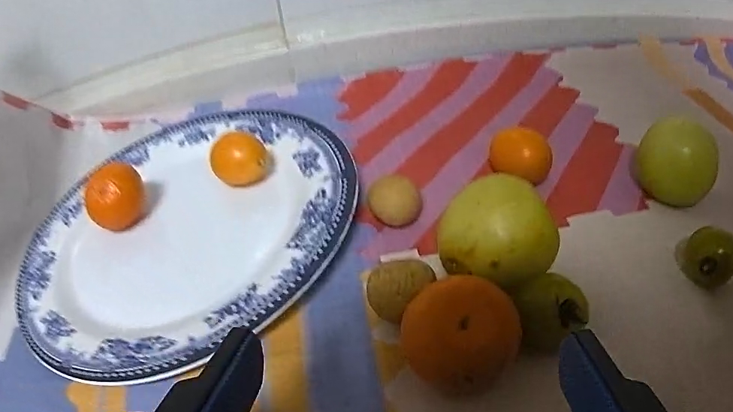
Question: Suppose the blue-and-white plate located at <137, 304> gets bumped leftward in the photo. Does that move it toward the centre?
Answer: no

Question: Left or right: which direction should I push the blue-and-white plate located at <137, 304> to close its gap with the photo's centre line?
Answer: right

